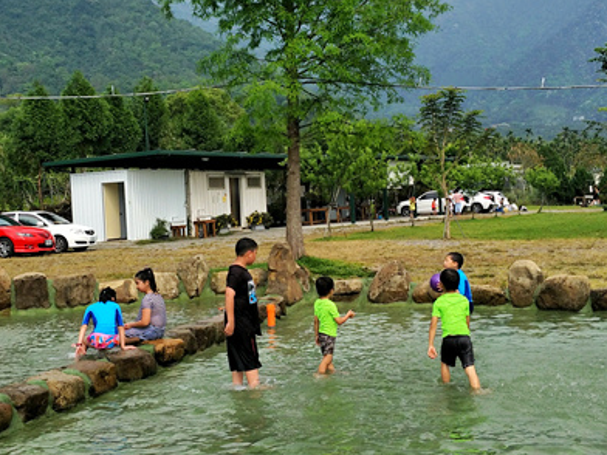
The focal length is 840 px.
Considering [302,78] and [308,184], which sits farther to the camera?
[308,184]

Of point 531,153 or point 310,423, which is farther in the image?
point 531,153

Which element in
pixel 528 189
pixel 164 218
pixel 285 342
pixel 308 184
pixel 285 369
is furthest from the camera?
pixel 528 189

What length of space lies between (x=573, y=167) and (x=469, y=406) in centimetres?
6110

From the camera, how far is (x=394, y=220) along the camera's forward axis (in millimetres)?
45715

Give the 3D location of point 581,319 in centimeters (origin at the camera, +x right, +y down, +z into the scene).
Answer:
(382, 126, 1187)

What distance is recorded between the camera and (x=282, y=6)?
58.0 feet

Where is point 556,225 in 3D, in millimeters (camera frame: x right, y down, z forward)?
(9662, -113, 32744)

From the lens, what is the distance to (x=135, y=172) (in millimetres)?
32895

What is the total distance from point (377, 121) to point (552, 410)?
41.0ft

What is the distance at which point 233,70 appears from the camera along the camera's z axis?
17888 millimetres

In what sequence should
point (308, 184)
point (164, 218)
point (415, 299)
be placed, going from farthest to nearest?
point (308, 184) > point (164, 218) > point (415, 299)

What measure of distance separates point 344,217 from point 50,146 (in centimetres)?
1754

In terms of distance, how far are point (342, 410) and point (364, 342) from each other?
344cm

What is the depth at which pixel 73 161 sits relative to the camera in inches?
1294

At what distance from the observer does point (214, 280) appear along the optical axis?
606 inches

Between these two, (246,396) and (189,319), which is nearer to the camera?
(246,396)

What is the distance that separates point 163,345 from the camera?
31.2 feet

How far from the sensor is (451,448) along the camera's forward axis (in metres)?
5.98

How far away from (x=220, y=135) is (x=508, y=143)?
28.2m

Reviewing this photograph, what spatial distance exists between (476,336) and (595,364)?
6.93ft

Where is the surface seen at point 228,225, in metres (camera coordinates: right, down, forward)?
(-3.42, -0.12, 37.87)

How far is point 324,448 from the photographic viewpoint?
19.9ft
